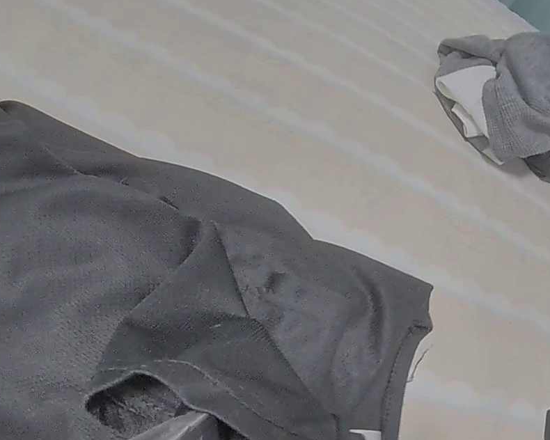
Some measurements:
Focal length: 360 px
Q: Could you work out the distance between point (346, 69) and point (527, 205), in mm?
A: 227 millimeters
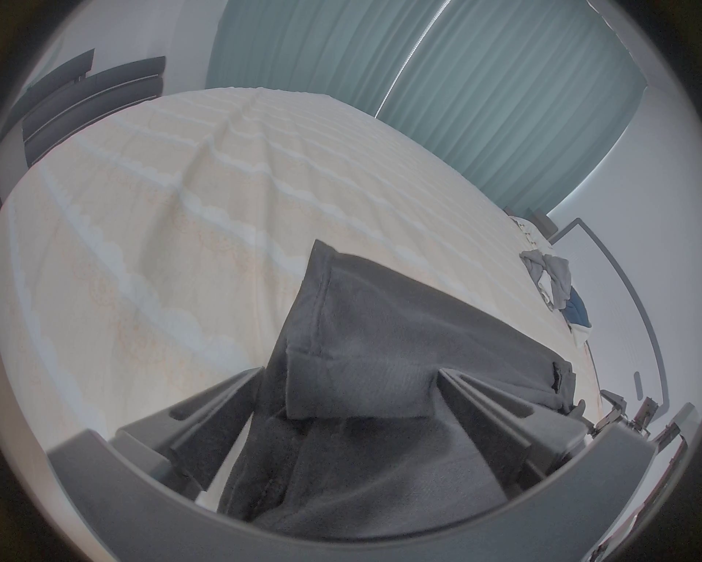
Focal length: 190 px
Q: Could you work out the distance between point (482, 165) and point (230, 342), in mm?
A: 1782 millimeters
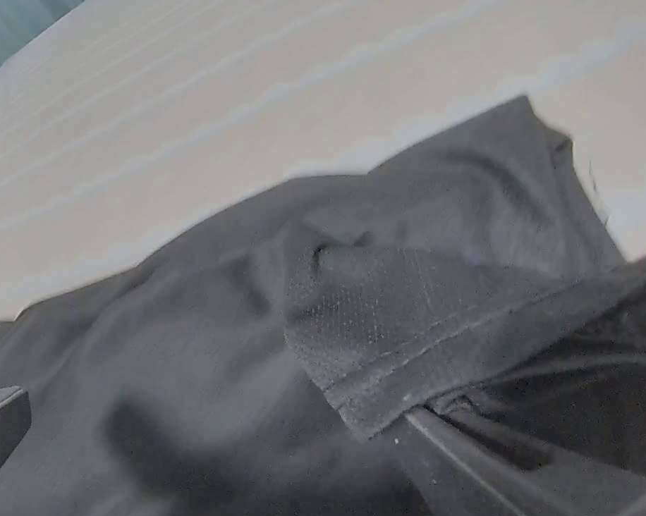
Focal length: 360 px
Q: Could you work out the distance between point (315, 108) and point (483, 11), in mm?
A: 128 millimeters
